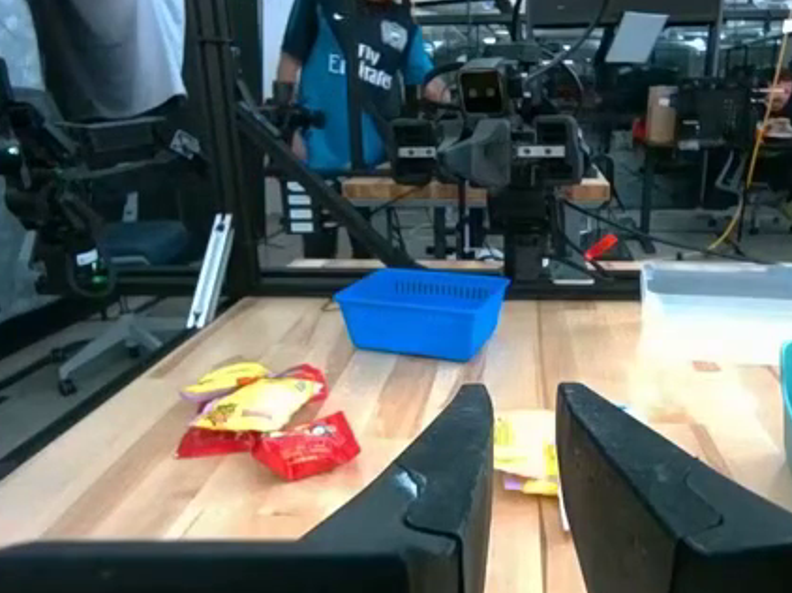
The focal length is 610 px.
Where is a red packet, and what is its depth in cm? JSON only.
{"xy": [314, 447], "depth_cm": 42.3}
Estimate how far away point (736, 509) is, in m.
0.06
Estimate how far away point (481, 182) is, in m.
0.56
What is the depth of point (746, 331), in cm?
56.4
